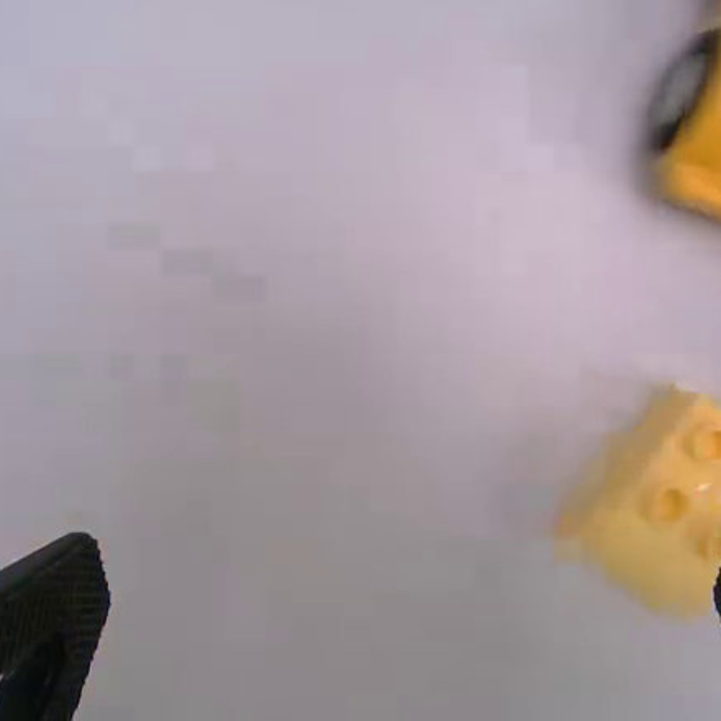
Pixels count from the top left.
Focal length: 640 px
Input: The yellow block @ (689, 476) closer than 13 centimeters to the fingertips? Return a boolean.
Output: true
